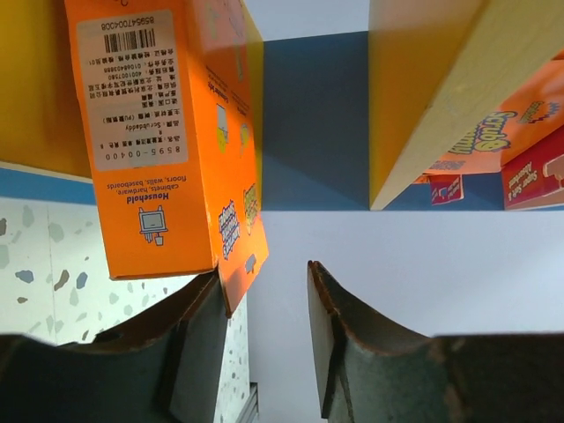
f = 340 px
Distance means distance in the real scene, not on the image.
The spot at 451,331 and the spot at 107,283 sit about 69 cm from each other.
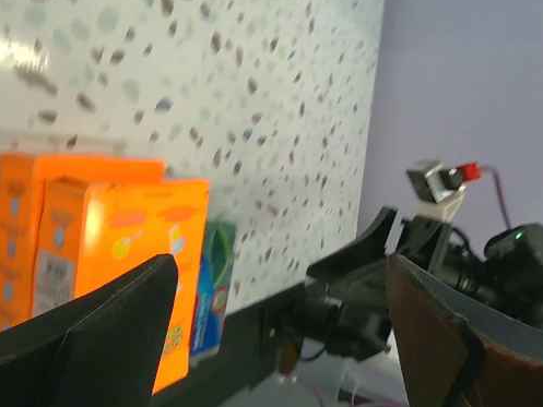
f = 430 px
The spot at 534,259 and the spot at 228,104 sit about 34 cm from each other.
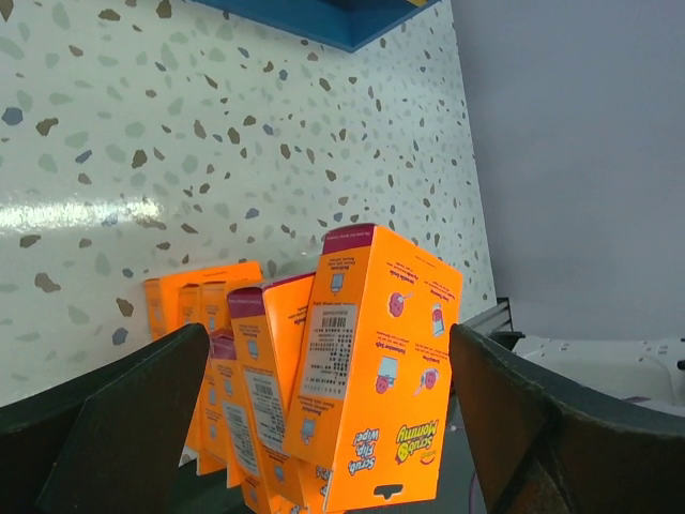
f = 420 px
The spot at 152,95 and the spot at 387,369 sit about 35 cm from each other.
